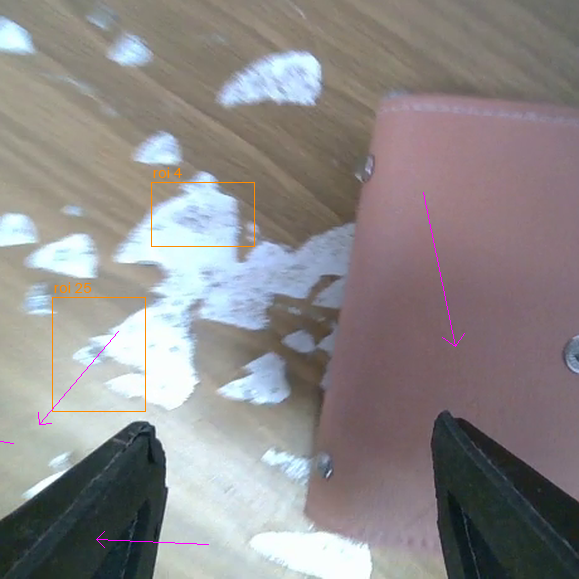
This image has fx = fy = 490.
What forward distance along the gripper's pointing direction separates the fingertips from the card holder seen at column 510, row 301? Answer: 0.9 inches
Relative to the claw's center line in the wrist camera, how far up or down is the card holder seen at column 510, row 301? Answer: 0.8 inches up
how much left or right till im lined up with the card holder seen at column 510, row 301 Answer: 1.8 inches to the right
